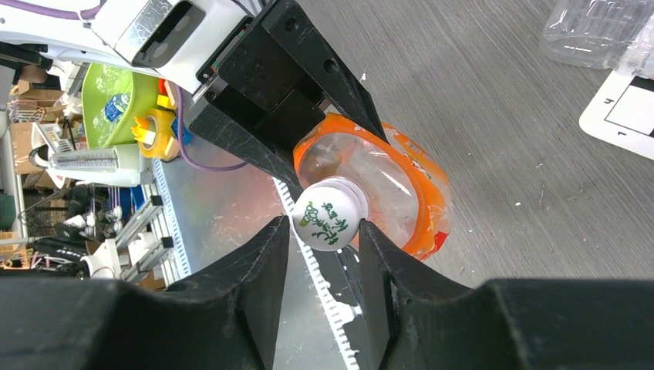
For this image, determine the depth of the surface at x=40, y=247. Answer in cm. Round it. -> approx. 238cm
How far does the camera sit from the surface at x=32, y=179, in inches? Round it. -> approx. 112in
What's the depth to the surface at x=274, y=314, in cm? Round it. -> approx. 11cm
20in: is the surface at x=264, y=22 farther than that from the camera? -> no
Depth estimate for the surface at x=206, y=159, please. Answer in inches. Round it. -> approx. 29in
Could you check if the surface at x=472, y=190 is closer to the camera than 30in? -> yes
